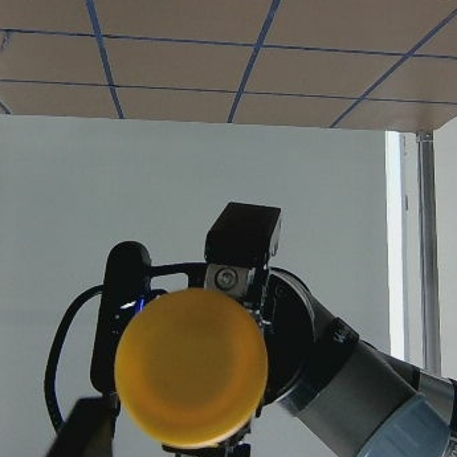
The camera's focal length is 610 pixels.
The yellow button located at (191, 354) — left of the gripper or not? Yes.
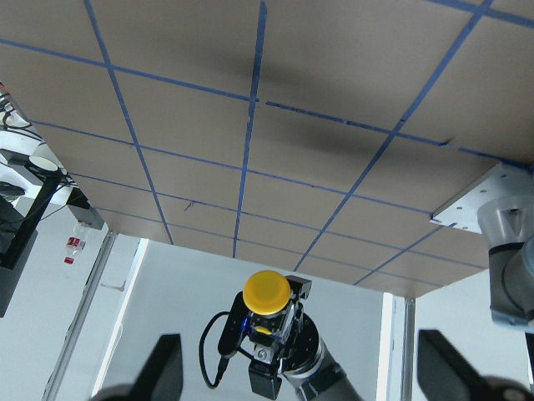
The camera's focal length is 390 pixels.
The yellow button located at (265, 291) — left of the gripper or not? Yes.
